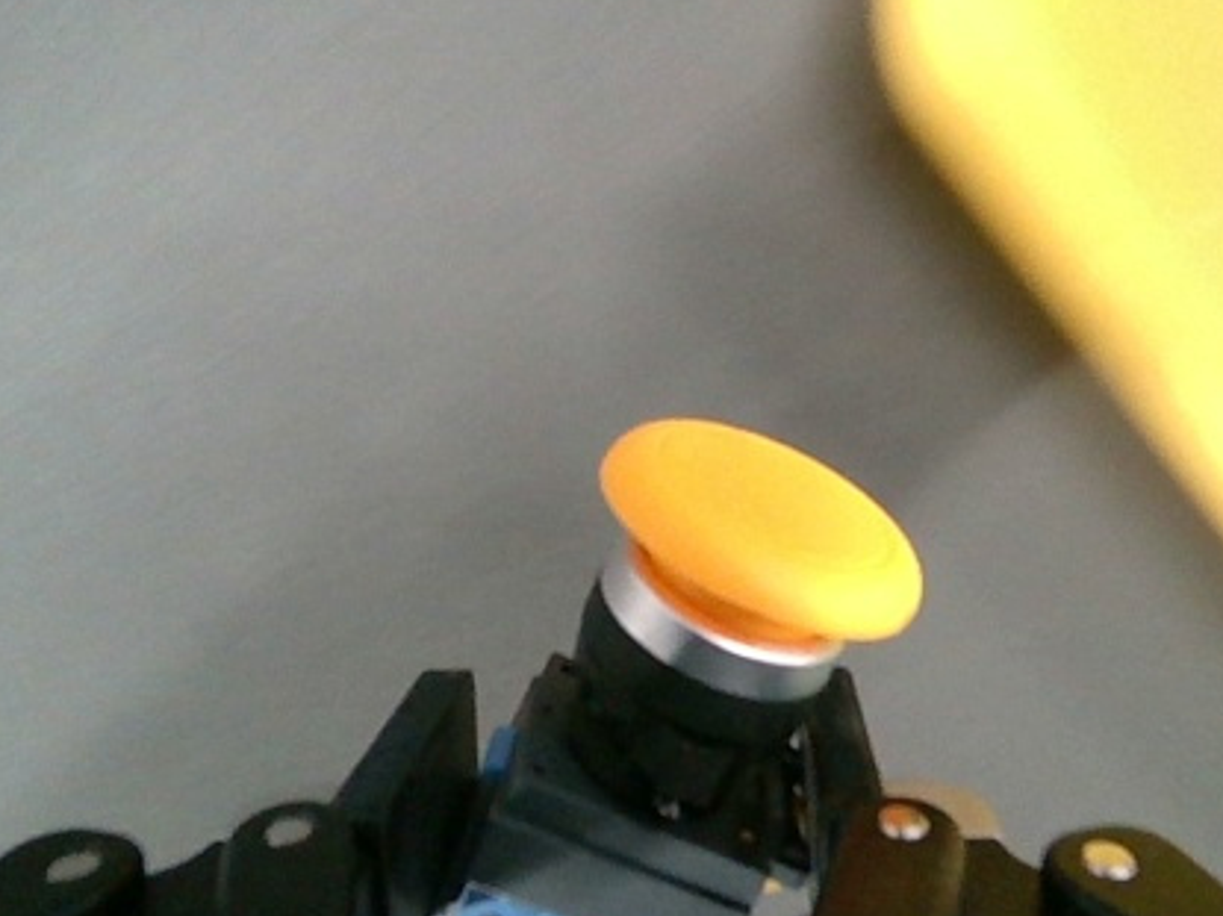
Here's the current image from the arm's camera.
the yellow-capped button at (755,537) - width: 43 mm
